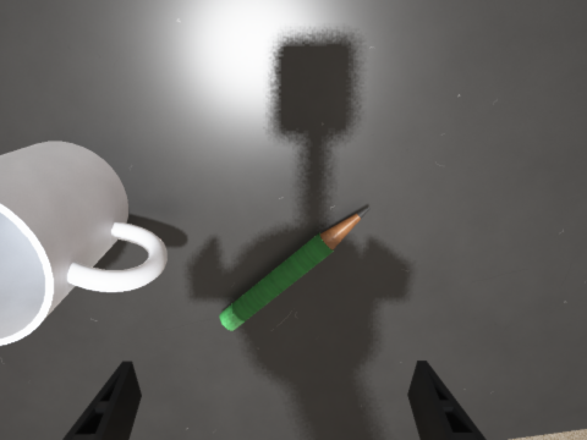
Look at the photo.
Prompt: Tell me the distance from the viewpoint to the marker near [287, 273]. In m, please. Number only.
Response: 0.255

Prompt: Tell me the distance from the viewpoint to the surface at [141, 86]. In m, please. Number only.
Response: 0.225

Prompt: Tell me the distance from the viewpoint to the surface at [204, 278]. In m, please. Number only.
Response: 0.270

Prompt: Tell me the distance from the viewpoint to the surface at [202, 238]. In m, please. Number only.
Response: 0.260

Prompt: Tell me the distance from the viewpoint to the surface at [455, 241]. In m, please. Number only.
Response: 0.267

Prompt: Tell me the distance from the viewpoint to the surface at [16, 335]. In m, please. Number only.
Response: 0.174

